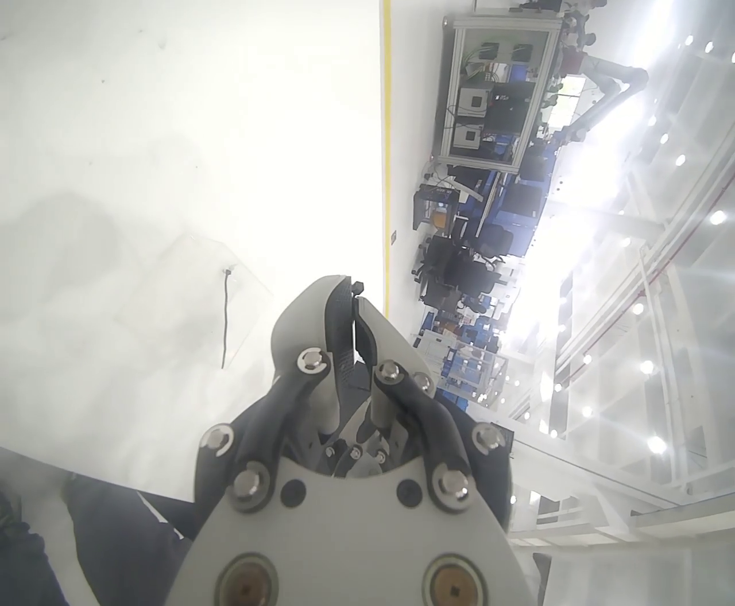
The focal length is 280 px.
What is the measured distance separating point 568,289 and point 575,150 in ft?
11.145

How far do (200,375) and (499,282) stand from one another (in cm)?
477.9

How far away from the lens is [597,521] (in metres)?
5.502

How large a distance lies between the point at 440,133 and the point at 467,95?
574 millimetres

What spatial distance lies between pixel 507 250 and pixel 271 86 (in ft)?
15.823

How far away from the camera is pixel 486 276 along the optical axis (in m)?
4.025

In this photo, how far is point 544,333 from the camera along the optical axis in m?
7.132

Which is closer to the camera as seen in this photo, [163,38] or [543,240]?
[163,38]

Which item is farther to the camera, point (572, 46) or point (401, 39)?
point (572, 46)

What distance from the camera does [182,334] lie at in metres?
0.264

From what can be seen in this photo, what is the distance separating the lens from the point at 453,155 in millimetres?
3007

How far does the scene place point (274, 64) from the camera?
25.9cm

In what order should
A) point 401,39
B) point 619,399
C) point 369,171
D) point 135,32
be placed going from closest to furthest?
point 135,32 < point 369,171 < point 401,39 < point 619,399

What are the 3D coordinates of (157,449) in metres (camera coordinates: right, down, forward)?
(-0.207, 0.152, 0.272)

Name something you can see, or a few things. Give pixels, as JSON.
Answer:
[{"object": "zip tie", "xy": [360, 284]}]

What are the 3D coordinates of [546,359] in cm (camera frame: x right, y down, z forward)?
(497.0, 148.6, 702.1)

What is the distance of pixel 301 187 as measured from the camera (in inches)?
13.85

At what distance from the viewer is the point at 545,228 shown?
6641mm
